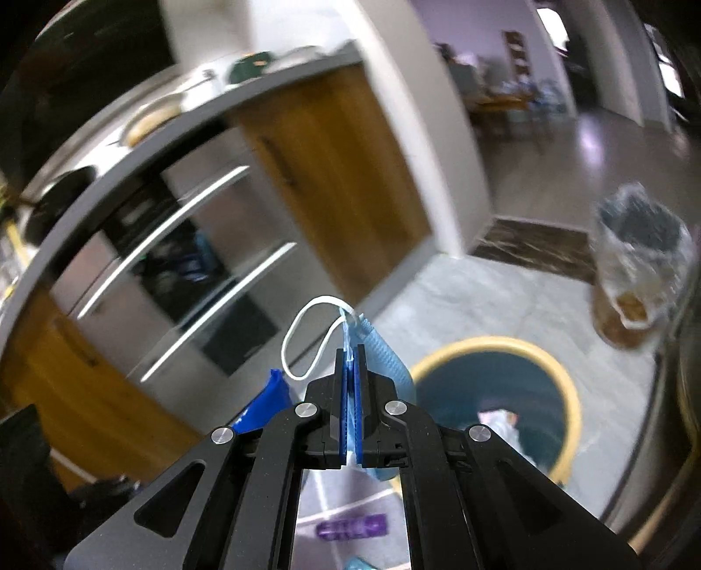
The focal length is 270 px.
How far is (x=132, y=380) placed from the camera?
0.470m

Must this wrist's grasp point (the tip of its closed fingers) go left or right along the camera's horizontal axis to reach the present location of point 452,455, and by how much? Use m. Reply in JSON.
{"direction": "right", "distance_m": 0.028}

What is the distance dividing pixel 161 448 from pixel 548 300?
118.7 centimetres

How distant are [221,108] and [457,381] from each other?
0.701m

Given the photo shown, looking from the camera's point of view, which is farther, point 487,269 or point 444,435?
point 487,269

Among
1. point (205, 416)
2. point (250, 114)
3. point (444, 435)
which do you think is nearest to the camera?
point (444, 435)

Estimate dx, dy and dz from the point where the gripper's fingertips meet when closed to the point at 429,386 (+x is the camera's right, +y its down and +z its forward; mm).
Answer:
(116, 108, 243)

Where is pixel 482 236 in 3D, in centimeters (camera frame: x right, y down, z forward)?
(51.7, -20.8, 96.0)

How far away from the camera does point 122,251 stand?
0.413 meters

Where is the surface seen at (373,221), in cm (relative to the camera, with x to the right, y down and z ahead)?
(6.7, -20.2, 78.3)

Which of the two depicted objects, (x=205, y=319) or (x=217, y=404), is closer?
(x=205, y=319)

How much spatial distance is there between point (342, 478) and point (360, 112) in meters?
0.852

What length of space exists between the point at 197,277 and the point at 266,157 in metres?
0.315

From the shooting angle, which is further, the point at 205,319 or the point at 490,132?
the point at 490,132

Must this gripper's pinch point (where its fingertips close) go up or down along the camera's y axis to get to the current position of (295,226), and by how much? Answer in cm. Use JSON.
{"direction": "up", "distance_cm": 19.3}

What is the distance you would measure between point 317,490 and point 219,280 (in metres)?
0.474

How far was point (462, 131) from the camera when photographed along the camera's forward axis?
30.53 inches

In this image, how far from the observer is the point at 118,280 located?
0.419 metres

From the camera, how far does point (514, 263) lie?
782 mm

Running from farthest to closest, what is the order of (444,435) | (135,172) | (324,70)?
1. (324,70)
2. (135,172)
3. (444,435)

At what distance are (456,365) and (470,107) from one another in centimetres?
195.0

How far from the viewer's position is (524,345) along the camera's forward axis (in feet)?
1.027

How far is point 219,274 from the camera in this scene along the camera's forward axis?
562 mm

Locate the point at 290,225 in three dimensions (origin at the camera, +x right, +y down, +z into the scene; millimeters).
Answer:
(-146, -156, 635)

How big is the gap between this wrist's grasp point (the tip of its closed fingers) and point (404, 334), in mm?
688

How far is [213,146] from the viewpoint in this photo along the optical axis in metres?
0.473

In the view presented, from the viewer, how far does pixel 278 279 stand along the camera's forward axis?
65.3 centimetres
